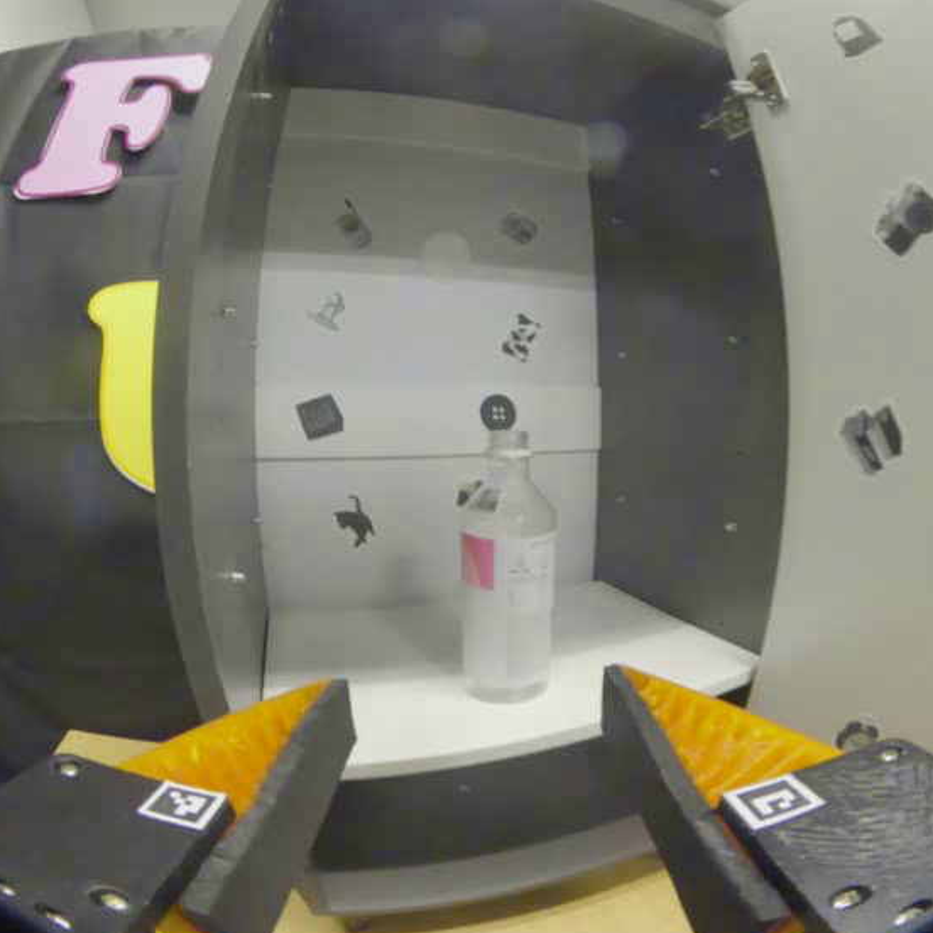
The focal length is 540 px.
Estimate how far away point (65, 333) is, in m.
0.182
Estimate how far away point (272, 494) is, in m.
0.146
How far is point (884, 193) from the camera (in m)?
0.071
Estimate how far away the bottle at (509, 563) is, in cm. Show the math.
Real size ≈ 1.8 cm
Endpoints: (462, 563), (556, 563)
Size in pixels = 556 - 462 = 94 px
Distance from the camera = focal length · real size / size in pixels = 540 · 1.8 / 94 = 10.3 cm
